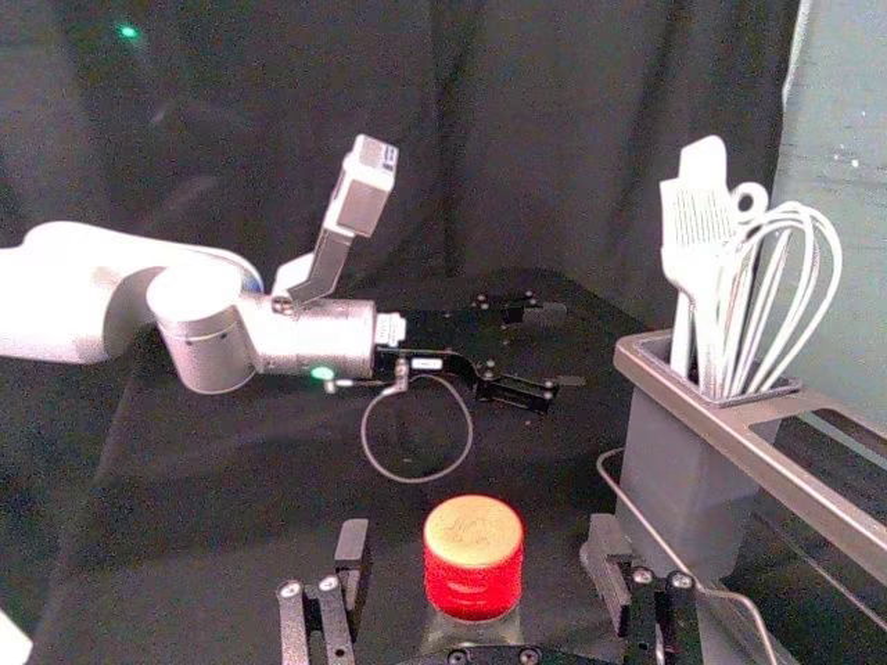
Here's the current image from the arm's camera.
- What's the red cap at pixel x=473, y=553's width?
- Roughly 2.8 cm
- The red cap at pixel x=473, y=553 — depth?
- Roughly 15.0 cm
